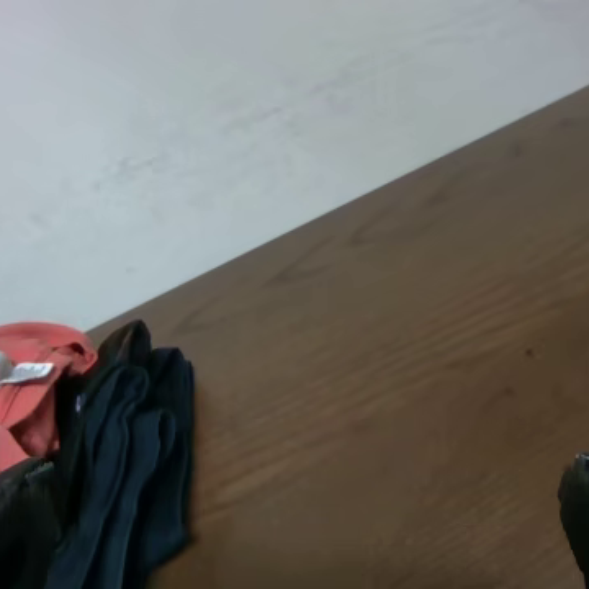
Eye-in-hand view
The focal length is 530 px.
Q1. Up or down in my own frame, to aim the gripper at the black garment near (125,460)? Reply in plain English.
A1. In the tool frame, pointing straight at the black garment near (125,460) requires the gripper to move down.

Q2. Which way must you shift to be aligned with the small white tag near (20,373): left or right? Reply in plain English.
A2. In the photo, the small white tag near (20,373) is found to the left of the gripper.

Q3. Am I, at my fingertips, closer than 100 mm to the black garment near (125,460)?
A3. Nope.

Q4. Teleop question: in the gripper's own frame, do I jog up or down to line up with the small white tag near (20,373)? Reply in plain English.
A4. In the gripper frame, pointing straight at the small white tag near (20,373) requires the gripper to move down.

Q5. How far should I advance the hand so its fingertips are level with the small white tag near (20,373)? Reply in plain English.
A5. The along-axis distance from the fingertips to the small white tag near (20,373) works out to 7.6 in.

